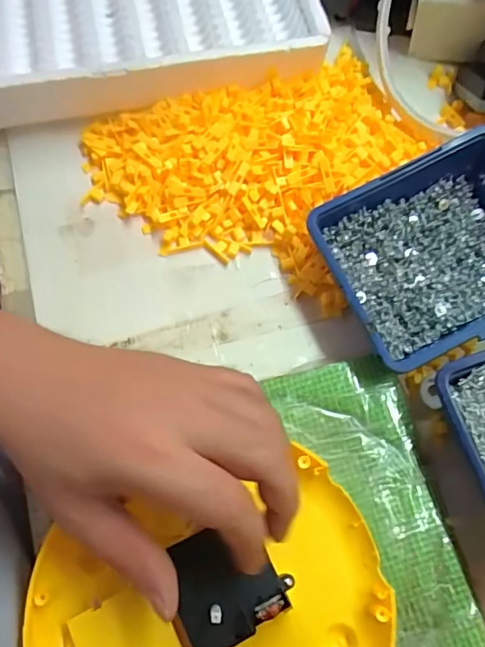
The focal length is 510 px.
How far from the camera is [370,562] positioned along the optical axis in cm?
27.6

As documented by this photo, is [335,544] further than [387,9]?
No

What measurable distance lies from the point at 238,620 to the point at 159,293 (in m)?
0.210

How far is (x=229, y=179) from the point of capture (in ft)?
1.218

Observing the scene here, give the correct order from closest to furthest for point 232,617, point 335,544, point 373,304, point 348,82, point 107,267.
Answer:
point 232,617 → point 335,544 → point 373,304 → point 107,267 → point 348,82

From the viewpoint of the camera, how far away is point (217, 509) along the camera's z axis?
0.205m

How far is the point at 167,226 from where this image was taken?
0.370 metres

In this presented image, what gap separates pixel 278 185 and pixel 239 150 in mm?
38

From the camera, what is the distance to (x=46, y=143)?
0.394m

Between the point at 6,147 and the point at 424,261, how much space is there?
1.034 ft

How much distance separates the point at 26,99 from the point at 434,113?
1.015 ft

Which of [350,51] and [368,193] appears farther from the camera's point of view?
[350,51]

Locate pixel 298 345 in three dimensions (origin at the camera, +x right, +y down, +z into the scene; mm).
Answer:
(39, 16, 351)

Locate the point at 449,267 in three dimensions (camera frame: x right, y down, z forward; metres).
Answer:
(0.141, -0.037, 0.348)

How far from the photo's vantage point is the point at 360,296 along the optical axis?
13.01 inches

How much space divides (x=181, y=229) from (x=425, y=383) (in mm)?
200

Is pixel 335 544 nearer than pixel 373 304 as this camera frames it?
Yes

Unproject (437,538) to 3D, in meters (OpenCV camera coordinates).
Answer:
(0.116, 0.129, 0.296)

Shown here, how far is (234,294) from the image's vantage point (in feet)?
1.187

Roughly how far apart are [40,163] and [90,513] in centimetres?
27.8

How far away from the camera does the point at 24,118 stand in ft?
1.248

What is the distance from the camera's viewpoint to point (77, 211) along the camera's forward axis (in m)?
0.378

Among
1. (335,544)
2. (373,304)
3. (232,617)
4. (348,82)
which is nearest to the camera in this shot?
(232,617)
